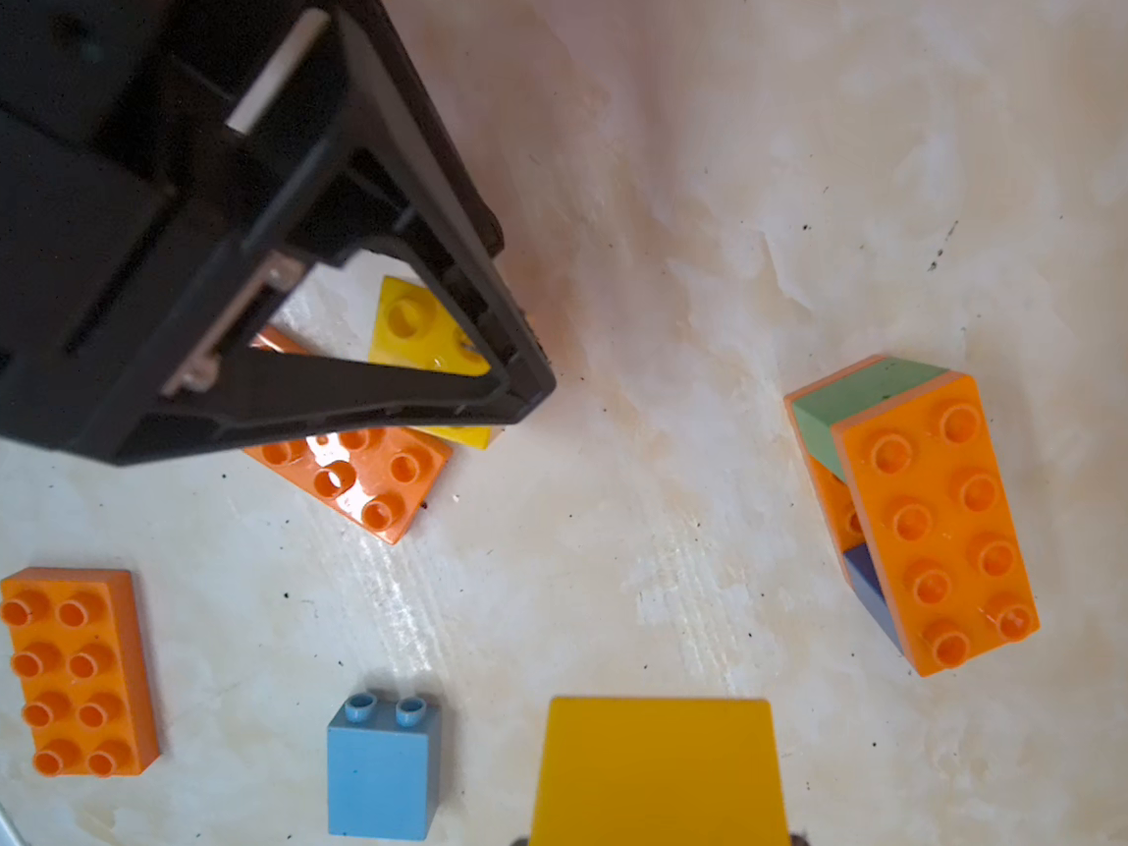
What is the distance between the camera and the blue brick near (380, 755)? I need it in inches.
roughly 8.4 inches
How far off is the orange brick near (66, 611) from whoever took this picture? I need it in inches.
roughly 7.9 inches
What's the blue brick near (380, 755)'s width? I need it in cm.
roughly 3.6 centimeters
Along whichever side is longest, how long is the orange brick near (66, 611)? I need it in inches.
roughly 2.5 inches
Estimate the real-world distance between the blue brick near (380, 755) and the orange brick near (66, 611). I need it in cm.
roughly 10.2 centimeters
